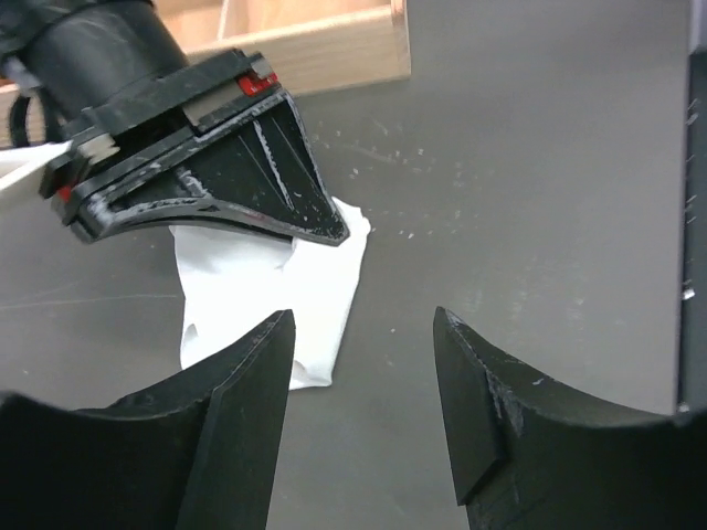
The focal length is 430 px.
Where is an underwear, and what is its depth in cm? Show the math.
Location: (271, 293)
Endpoints: (185, 302), (355, 291)
Size in pixels = sqrt((355 - 185)^2 + (302 - 291)^2) = 170 px
True size: about 9.4 cm
Distance = focal length * true size / size in pixels = 430 * 9.4 / 170 = 23.8 cm
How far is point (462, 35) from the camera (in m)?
0.289
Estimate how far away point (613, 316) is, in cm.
20.6
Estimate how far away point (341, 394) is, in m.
0.221
